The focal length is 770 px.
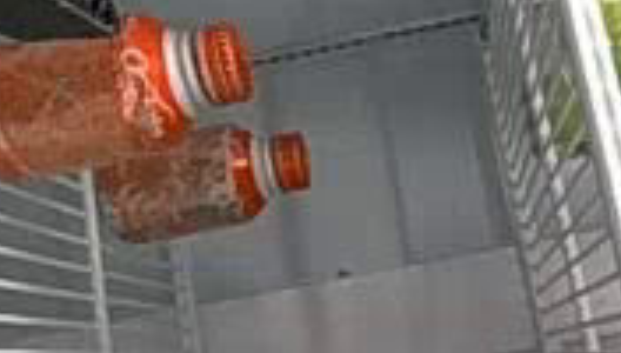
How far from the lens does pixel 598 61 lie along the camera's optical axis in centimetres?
28.5

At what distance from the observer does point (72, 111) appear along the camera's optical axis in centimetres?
35.9

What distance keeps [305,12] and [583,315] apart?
0.307 metres

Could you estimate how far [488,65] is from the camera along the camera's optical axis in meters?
0.629

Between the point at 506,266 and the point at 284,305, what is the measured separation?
0.603ft

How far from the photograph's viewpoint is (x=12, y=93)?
0.362m

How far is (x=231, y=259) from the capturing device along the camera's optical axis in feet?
2.181

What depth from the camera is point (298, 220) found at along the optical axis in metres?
0.661

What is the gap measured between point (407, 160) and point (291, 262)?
0.132m

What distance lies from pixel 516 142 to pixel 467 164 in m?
0.058

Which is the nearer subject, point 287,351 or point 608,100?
point 608,100

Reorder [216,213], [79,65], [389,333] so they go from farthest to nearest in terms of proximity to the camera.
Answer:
[389,333], [216,213], [79,65]

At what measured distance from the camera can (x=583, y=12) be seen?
0.290 m

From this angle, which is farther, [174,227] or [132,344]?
[132,344]

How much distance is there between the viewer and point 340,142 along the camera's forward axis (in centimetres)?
66.6

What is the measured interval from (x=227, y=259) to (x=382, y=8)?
24.6 cm

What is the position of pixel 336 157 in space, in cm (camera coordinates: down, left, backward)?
(-1.6, -2.5, -66.5)

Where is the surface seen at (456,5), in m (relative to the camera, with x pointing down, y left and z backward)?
(-0.133, -0.116, -0.604)

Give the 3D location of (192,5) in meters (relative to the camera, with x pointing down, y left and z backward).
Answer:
(-0.118, 0.080, -0.556)

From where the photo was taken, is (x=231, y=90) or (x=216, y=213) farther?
(x=216, y=213)

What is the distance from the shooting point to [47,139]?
363mm

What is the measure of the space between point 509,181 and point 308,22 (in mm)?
203

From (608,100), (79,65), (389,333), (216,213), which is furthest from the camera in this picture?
(389,333)
